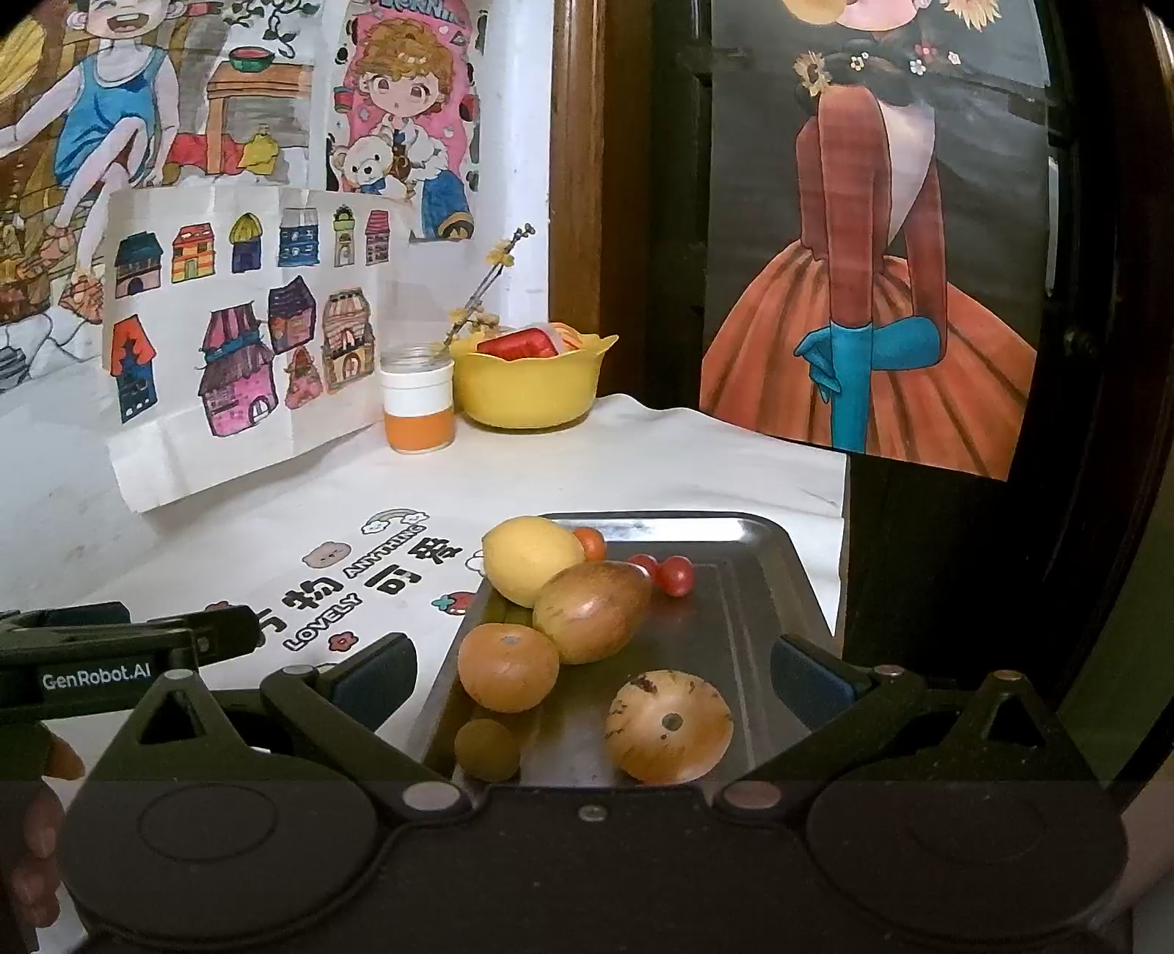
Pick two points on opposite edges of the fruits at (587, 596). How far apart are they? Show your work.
Physical size ≈ 4.9 cm
Edges: (566, 569), (625, 643)
Size in pixels = √((625 - 566)² + (643 - 569)²) = 95 px
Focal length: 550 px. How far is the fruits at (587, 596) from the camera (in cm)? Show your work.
Distance from the camera = focal length × physical size / size in pixels = 550 × 4.9 / 95 = 28.4 cm
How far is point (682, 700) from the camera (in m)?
0.207
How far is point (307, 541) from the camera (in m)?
0.402
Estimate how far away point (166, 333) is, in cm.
32.6
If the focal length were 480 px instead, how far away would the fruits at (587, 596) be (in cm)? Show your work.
Distance from the camera = focal length × physical size / size in pixels = 480 × 4.9 / 95 = 24.8 cm
